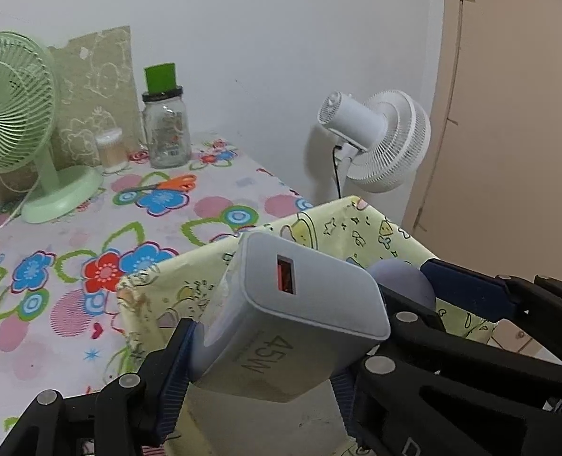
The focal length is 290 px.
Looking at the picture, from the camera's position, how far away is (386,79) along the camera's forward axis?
0.831 meters

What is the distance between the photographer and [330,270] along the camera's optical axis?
81mm

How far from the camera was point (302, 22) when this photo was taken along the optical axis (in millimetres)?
597

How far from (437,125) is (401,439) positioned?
1216mm

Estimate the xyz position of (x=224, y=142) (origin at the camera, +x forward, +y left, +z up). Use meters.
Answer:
(0.588, 0.116, 0.182)

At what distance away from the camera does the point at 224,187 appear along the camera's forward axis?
0.433 metres

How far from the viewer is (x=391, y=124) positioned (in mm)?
645

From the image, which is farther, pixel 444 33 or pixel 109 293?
pixel 444 33

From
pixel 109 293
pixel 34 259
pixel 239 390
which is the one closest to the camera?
pixel 239 390

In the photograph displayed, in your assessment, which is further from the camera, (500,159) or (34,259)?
(500,159)

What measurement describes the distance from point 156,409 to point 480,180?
1.167 meters

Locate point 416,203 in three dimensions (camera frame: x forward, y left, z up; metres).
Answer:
(1.223, -0.615, 0.119)

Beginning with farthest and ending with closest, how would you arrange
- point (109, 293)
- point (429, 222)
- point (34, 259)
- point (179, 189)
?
point (429, 222) → point (179, 189) → point (34, 259) → point (109, 293)

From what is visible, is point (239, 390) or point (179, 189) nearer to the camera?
point (239, 390)

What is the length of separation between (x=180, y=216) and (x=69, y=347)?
221mm

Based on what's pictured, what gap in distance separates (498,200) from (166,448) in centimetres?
115.0

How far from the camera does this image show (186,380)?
85 mm

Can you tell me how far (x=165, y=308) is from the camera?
0.583 ft

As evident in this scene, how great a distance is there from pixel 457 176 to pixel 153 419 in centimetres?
121.3

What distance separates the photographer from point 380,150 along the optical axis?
66.3cm

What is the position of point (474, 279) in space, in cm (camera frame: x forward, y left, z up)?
(11.0, -8.9, -2.1)

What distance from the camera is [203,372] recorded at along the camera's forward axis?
0.081 meters

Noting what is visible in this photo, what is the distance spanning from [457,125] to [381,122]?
0.516 metres
